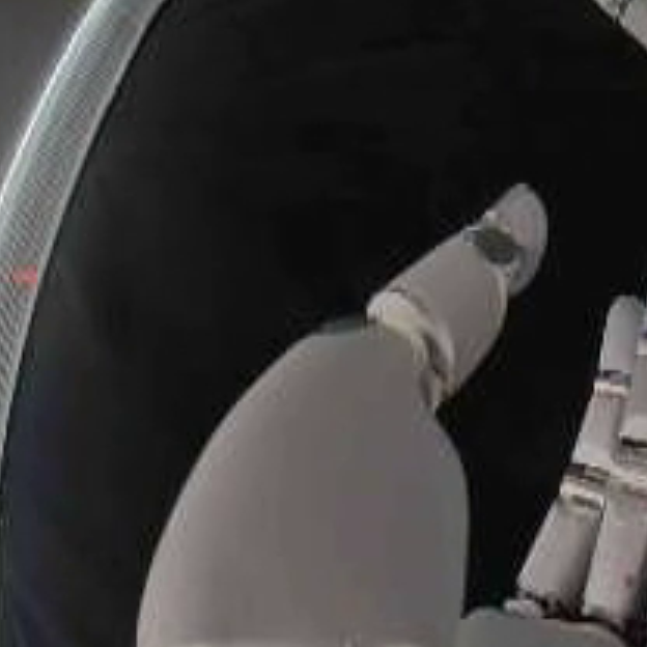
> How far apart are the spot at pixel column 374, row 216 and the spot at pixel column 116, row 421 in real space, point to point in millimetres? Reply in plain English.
It comes to 572 mm.
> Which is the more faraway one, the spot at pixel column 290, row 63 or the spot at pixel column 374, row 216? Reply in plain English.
The spot at pixel column 290, row 63 sits farther back.
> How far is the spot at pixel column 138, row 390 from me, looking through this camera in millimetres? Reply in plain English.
It's roughly 793 mm from the lens.
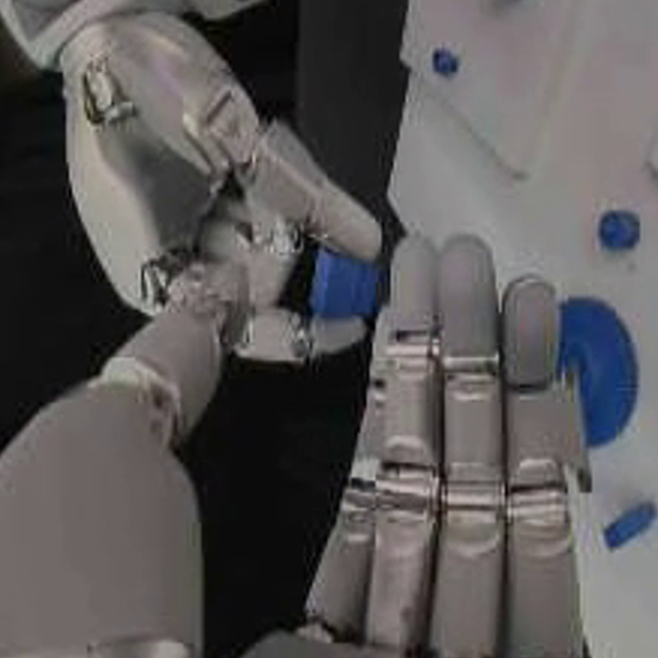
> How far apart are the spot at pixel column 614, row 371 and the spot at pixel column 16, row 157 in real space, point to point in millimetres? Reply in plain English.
It comes to 1471 mm.
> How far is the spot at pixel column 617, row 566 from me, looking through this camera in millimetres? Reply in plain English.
It's roughly 167 mm from the lens.
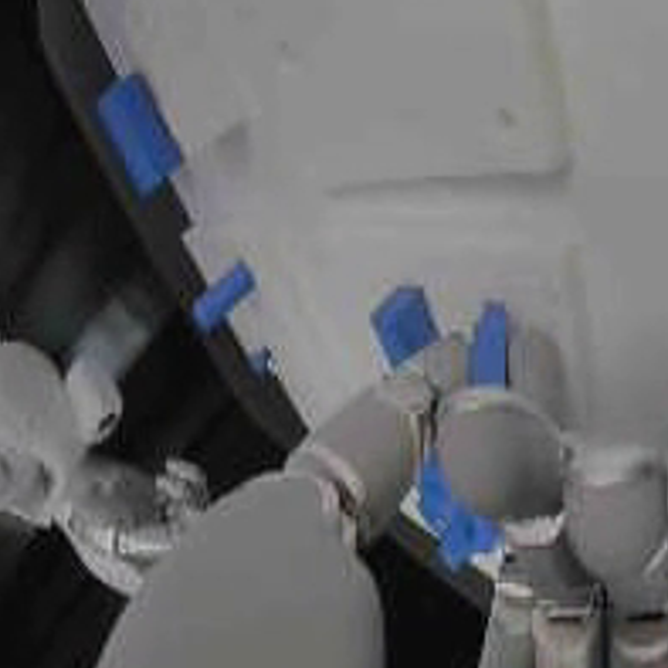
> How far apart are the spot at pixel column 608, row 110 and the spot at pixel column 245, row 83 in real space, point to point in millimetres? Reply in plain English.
It comes to 147 mm.
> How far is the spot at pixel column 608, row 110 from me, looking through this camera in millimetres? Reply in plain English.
It's roughly 87 mm from the lens.
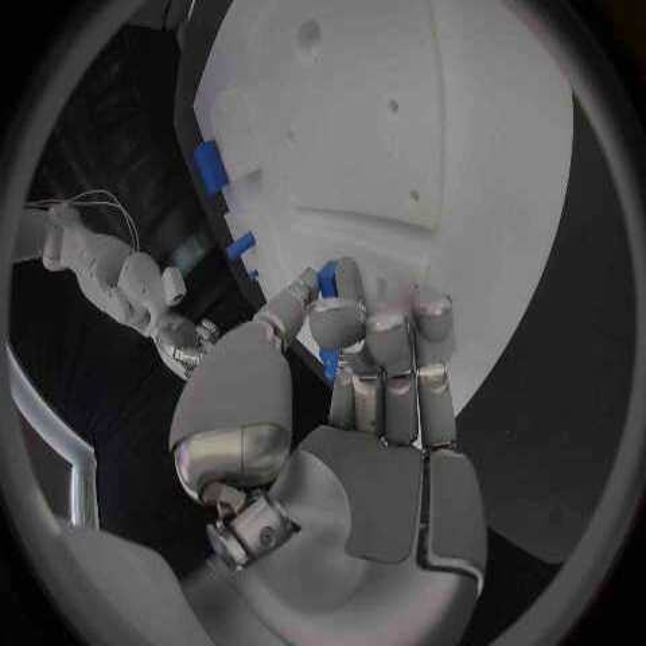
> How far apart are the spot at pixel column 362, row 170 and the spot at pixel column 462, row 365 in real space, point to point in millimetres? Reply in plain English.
It comes to 116 mm.
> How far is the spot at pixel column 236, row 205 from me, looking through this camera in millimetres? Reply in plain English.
It's roughly 216 mm from the lens.
